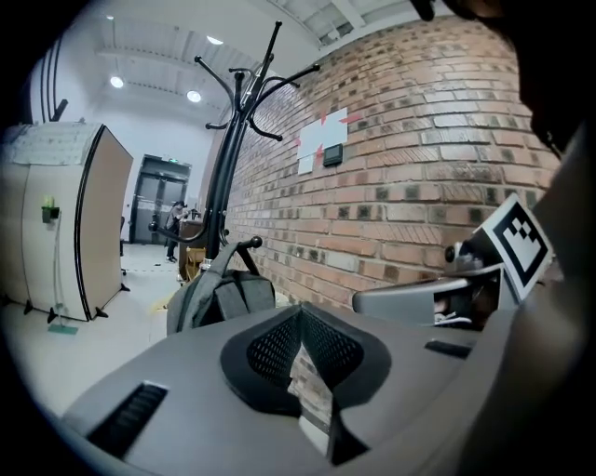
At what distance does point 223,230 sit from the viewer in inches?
11.52

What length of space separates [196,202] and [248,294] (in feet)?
14.63

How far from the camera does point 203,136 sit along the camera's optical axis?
362.8cm

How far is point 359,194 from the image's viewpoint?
0.45 m

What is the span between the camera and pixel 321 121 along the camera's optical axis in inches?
23.08

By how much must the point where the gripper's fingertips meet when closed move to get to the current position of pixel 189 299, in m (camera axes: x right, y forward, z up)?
(-0.179, 0.064, -0.044)

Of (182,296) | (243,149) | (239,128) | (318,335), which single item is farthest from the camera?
(243,149)

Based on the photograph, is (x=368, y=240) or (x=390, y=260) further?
(x=368, y=240)

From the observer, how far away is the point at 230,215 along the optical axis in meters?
1.39

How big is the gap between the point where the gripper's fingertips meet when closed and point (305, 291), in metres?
0.51

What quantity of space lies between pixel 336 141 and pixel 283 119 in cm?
61.7

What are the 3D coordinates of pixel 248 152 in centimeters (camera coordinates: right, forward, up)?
(-51.6, 123.3, 84.8)

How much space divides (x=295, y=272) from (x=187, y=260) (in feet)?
5.71

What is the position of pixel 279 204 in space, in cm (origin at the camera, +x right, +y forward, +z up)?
(-11.3, 77.3, 18.3)

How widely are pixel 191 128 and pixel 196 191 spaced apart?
2.26 meters

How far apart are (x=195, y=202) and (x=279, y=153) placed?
13.076 feet

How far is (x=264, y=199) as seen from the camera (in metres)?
0.90

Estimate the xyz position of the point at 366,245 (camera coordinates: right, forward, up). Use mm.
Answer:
(214, 427, -27)

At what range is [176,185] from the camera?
3463 mm

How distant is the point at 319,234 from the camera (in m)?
0.56

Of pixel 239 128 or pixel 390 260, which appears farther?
pixel 390 260

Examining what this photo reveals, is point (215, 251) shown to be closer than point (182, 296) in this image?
No

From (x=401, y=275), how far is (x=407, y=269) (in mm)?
25

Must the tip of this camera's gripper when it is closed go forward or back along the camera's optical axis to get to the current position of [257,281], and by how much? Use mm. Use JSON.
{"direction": "forward", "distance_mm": 198}

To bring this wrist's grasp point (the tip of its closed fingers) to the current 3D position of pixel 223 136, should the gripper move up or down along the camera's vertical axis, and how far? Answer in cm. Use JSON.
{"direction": "up", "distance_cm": 30.6}

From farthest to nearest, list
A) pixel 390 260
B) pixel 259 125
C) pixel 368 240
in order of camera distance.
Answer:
pixel 259 125 > pixel 368 240 > pixel 390 260

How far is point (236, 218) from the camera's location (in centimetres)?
124.4
